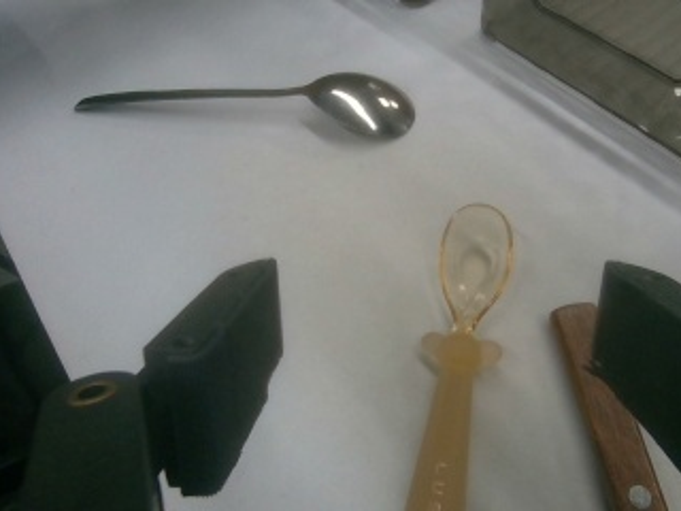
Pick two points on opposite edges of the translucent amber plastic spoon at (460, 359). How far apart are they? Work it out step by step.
True size ≈ 2.1 cm
Edges: (428, 355), (489, 363)
Size in pixels = √((489 − 428)² + (363 − 355)²) = 62 px
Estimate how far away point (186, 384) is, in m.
0.064
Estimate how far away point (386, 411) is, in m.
0.157
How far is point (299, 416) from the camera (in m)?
0.158
